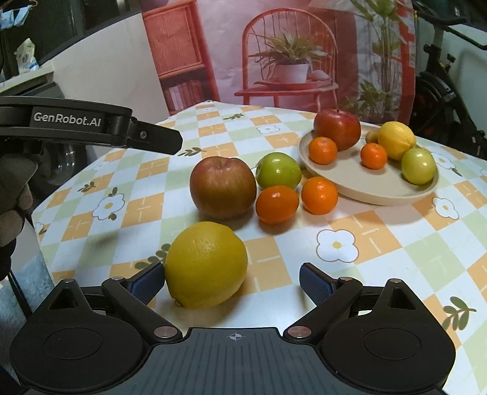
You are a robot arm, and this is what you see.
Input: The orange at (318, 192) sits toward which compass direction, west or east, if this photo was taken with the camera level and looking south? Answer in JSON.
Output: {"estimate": "west"}
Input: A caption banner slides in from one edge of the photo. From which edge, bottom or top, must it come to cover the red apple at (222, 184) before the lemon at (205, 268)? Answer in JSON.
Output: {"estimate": "top"}
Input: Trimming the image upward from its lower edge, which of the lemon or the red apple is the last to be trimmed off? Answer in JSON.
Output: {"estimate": "the red apple"}
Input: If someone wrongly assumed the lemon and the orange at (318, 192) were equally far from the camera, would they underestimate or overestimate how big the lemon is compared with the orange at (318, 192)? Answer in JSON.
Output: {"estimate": "overestimate"}
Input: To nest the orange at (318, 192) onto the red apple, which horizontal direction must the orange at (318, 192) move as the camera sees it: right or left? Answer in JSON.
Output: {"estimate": "left"}
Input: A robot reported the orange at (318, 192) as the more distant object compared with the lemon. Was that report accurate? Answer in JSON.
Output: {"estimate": "yes"}
